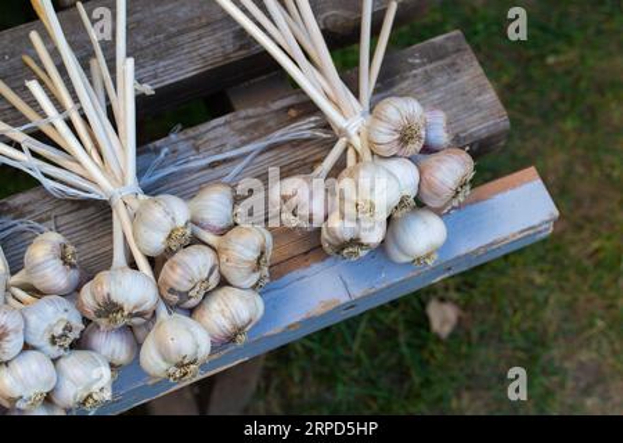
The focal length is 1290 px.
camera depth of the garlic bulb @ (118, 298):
787 mm
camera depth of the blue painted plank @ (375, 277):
890 mm
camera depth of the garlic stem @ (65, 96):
884 mm
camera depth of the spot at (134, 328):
826 mm
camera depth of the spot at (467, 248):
898 mm
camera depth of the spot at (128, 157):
863 mm
